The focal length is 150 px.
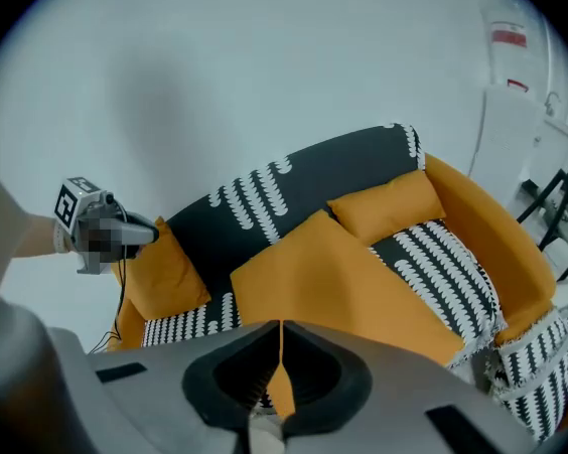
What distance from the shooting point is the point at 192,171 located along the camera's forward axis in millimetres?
473

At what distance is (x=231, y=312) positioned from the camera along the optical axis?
46.5 centimetres

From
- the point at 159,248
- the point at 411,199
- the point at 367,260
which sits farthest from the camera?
the point at 159,248

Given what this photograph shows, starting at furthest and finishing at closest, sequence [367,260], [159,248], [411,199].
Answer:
1. [159,248]
2. [411,199]
3. [367,260]

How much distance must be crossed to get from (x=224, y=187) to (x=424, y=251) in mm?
676

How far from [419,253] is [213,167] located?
0.707 m

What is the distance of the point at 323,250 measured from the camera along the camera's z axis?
0.372m

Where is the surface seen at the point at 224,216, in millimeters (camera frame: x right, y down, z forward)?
(-209, -37, 514)

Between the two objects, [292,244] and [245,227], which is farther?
[245,227]

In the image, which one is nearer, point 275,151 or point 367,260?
point 367,260

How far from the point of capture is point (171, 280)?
47.2 centimetres

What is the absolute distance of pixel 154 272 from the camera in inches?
17.86

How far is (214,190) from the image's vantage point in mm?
526

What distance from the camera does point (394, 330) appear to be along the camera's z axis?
0.198 metres

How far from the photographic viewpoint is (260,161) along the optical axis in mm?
492

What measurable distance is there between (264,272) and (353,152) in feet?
1.503

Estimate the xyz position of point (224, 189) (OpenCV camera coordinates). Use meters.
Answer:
(-0.206, -0.131, 0.504)

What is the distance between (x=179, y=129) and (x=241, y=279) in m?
0.508

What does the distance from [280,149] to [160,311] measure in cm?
79.1

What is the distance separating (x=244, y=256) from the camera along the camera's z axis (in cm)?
58.7

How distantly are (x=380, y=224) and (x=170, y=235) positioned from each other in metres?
0.700

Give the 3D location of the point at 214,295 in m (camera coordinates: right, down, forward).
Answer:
(-0.283, 0.271, 0.542)
